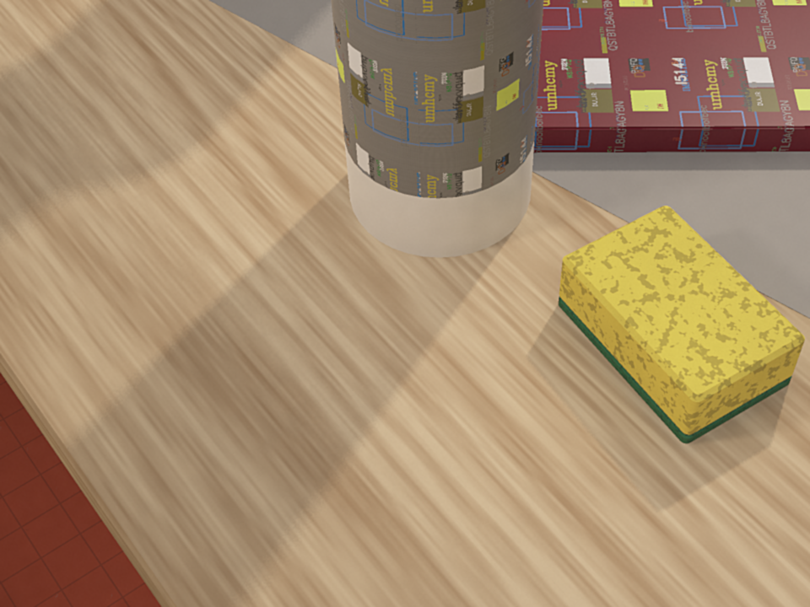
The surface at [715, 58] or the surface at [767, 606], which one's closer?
The surface at [767, 606].
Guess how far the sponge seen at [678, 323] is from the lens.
~0.522 metres.
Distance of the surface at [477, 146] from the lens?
~0.540 metres.
